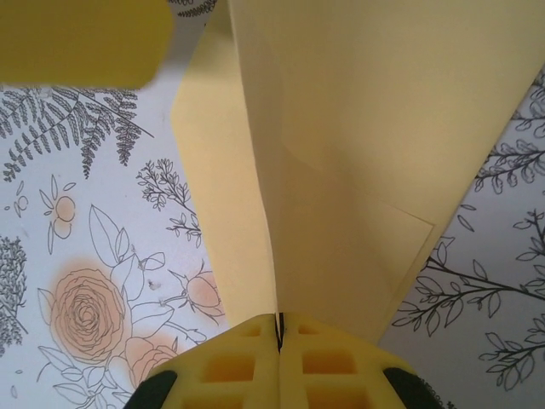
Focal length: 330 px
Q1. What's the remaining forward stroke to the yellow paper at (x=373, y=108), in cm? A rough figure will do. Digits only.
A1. 3

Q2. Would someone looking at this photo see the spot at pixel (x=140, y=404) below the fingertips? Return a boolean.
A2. True

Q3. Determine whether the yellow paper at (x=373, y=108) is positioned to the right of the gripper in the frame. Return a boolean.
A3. True

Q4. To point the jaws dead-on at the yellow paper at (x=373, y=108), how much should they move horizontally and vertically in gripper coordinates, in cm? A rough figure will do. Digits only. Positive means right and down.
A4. (3, -6)

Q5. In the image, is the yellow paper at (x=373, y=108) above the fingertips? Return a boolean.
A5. True

